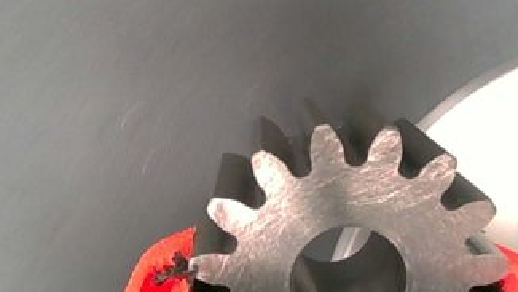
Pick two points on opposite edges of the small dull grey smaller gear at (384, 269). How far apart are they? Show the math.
Physical size ~ 3.9 cm
Opposite edges: (200, 279), (506, 263)
Size in pixels = sqrt((506 - 200)**2 + (279 - 263)**2) = 306 px
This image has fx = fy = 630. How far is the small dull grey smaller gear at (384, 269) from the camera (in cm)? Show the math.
Distance = focal length * physical size / size in pixels = 630 * 3.9 / 306 = 8.0 cm
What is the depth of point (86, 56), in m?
0.13
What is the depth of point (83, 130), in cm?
13.2
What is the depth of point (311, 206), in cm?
7.7
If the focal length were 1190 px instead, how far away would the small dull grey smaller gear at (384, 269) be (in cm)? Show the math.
Distance = focal length * physical size / size in pixels = 1190 * 3.9 / 306 = 15.2 cm
